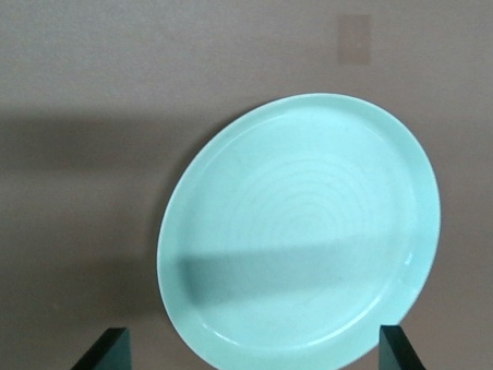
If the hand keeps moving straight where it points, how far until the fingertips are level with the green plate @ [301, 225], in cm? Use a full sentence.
In the gripper's forward direction, the gap from the tips to the green plate @ [301, 225] measures 10.6 cm.

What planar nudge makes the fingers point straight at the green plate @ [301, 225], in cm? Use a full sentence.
The alignment correction needed for the green plate @ [301, 225] in the gripper's frame is 2.3 cm to the right and 2.2 cm up.

